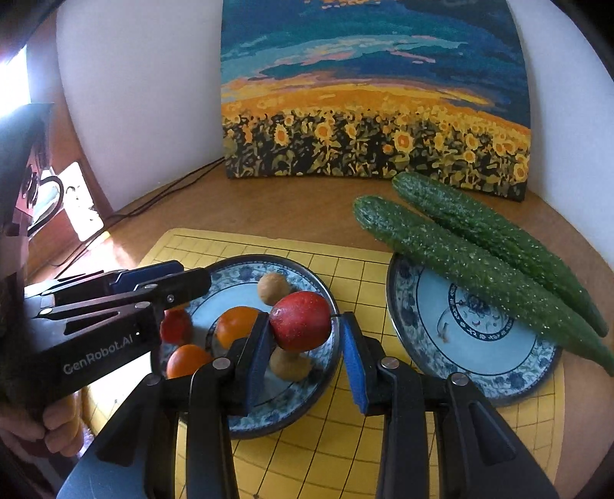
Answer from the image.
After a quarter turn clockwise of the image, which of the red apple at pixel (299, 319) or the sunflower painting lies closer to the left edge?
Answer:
The red apple
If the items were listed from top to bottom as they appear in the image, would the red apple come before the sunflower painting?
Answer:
No
